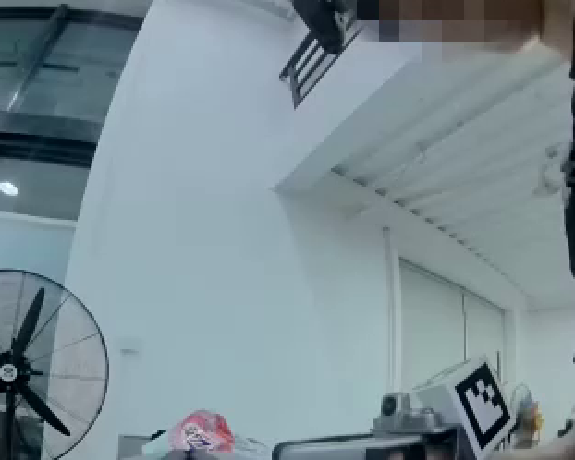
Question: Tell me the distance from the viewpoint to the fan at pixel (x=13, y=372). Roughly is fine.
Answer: 52 centimeters from the camera.

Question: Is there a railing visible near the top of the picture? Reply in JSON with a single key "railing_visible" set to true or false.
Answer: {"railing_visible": true}

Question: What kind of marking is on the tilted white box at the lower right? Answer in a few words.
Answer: a black and white square marker

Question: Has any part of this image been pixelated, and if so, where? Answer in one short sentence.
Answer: Yes, a patch along the top edge, right of centre, is pixelated.

